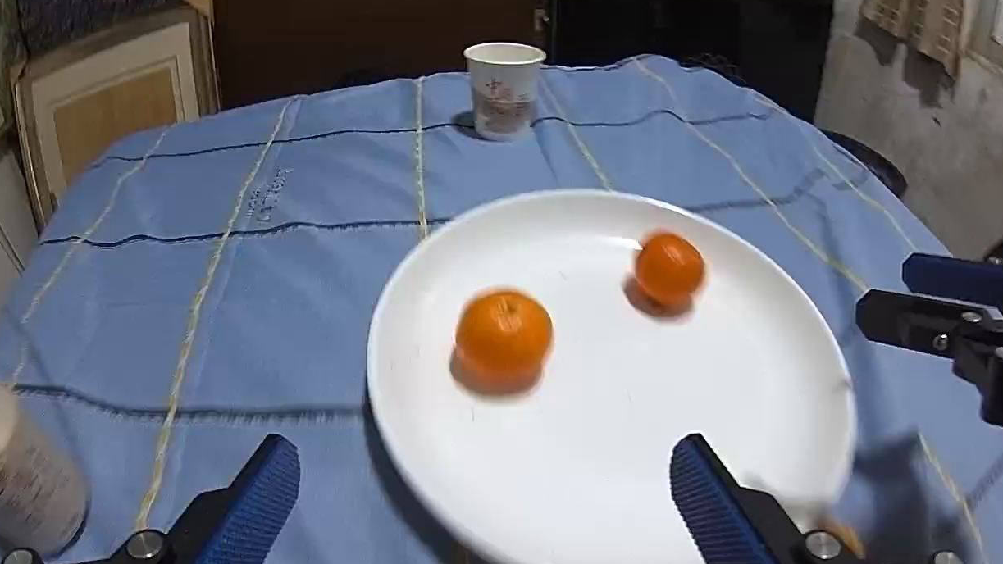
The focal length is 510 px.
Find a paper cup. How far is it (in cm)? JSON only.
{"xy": [501, 71], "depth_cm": 41.0}
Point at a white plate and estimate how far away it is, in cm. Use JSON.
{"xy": [552, 482], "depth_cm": 21.6}
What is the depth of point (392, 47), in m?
1.143
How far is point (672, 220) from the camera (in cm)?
32.2
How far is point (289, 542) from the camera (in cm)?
19.8
